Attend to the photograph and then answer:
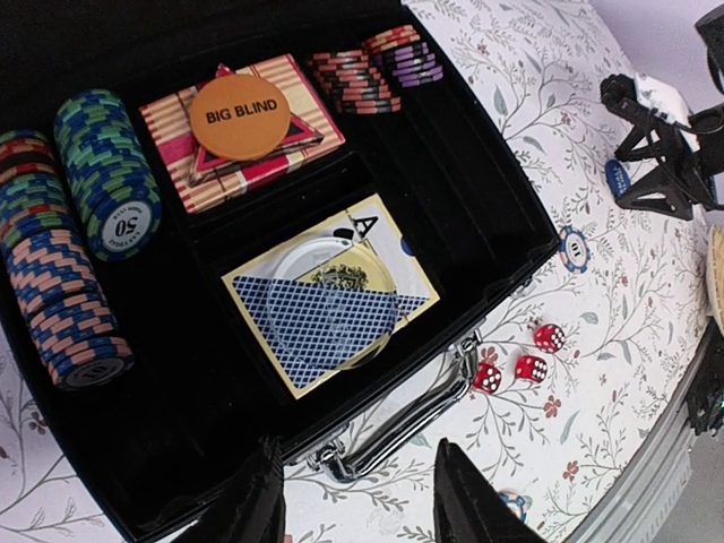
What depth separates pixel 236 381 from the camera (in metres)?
0.166

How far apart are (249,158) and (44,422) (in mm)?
169

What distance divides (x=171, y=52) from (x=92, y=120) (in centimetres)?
5.5

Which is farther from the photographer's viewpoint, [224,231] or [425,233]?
[425,233]

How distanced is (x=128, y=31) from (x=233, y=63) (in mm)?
61

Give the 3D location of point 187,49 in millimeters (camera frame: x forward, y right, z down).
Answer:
(163, -88, -111)

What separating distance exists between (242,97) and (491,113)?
0.201 metres

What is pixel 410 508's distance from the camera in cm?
19.5

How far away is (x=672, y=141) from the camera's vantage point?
0.238 meters

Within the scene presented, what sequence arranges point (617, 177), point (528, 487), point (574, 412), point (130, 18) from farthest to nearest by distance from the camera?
point (617, 177) > point (574, 412) > point (528, 487) > point (130, 18)

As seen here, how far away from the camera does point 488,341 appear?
23.5 centimetres

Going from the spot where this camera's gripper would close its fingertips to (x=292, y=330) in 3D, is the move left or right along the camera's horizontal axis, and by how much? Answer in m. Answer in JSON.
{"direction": "left", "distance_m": 0.029}

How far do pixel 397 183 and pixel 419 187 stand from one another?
0.014 meters

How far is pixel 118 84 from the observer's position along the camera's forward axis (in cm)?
14.8

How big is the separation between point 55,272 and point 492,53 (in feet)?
1.185

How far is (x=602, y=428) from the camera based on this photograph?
0.261m

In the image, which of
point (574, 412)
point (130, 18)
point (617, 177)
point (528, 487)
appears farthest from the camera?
point (617, 177)

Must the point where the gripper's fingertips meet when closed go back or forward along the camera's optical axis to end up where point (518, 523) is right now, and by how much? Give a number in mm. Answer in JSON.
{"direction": "back", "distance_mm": 37}

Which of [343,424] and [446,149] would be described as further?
[446,149]

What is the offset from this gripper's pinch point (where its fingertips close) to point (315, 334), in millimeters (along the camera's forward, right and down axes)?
(75, -20, -21)

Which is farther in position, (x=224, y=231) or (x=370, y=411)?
(x=370, y=411)

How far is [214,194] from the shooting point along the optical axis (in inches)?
6.64

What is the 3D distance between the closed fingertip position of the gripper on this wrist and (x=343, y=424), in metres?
0.069

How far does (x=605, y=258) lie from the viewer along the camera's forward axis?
0.979 ft

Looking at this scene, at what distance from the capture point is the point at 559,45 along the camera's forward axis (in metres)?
0.357

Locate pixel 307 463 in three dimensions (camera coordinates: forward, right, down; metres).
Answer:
(0.182, -0.027, 0.103)

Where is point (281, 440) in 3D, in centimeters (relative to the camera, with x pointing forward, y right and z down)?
(15.1, -3.3, 7.5)
